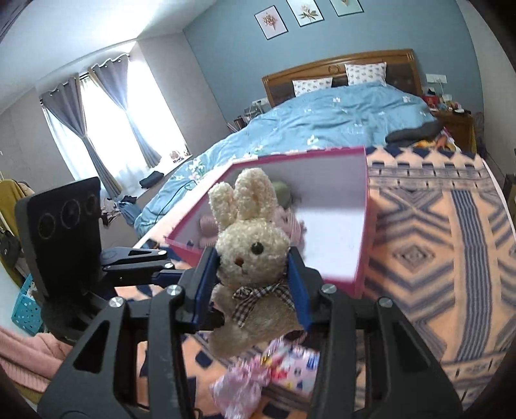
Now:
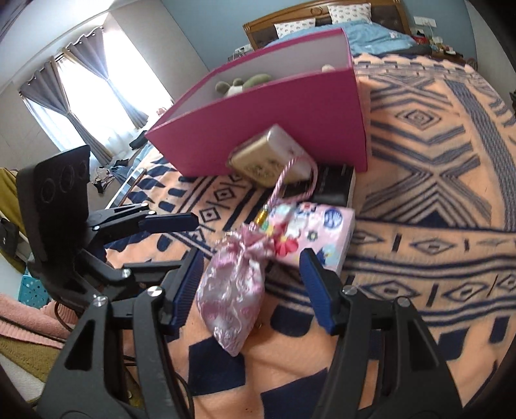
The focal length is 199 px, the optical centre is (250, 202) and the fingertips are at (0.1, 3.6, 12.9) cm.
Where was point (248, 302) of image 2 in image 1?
[250, 406]
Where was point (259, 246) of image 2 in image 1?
[261, 378]
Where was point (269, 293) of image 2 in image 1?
[264, 395]
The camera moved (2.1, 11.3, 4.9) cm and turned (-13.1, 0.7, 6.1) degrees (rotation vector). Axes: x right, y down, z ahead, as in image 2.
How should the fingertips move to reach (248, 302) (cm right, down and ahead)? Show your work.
Same point in image 1: (250, 406)
Lens distortion: too large to triangulate
Depth ≈ 11.9 cm
Right of the camera ≈ -0.1 cm
Down from the camera ≈ 6.6 cm
From the fingertips = (right, down, depth) − fingertips = (-0.1, 6.6, 11.9) − (0.1, 3.6, 12.9) = (-0.2, 3.0, -1.0) cm
Between the fingers? no
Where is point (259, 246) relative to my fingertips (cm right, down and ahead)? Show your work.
Same point in image 1: (261, 378)
Lens distortion: too large to triangulate
Depth ≈ 13.4 cm
Right of the camera = (x − centre x) × depth ÷ focal length = (259 − 250) × 13.4 ÷ 199 = 0.6 cm
Down from the camera = (y − centre y) × depth ÷ focal length = (246 − 202) × 13.4 ÷ 199 = 3.0 cm
From the fingertips = (right, down, depth) − fingertips = (0.6, 3.0, 13.4) − (0.1, 3.6, 12.9) = (0.5, -0.6, 0.5) cm
Between the fingers? maybe
